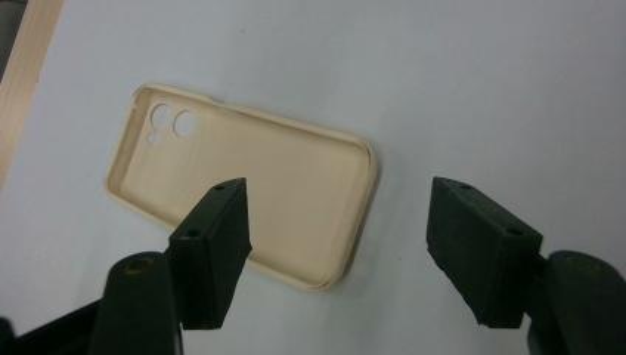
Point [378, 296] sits 15.6 cm from the camera.
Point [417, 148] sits 15.9 cm from the camera.
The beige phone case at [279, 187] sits 18.1 cm from the camera.
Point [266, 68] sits 19.4 cm from the camera.
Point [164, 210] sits 20.6 cm from the camera.
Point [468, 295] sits 7.5 cm from the camera.
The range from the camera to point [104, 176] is 22.9 cm.
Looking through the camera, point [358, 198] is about 16.5 cm away.
